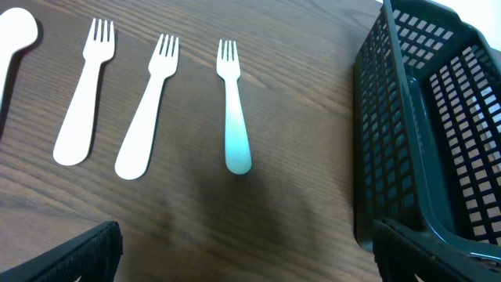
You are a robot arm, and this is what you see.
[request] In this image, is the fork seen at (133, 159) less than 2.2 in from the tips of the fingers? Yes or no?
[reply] no
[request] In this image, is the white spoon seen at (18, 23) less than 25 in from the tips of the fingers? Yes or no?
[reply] yes
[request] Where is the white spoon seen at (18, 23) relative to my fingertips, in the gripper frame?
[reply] left: 8.6 in / up: 2.6 in / forward: 7.4 in
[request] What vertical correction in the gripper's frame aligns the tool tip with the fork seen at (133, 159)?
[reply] down: 1.1 in
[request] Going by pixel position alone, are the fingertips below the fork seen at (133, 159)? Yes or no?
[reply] yes
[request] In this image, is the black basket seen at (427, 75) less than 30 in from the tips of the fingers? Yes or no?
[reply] yes
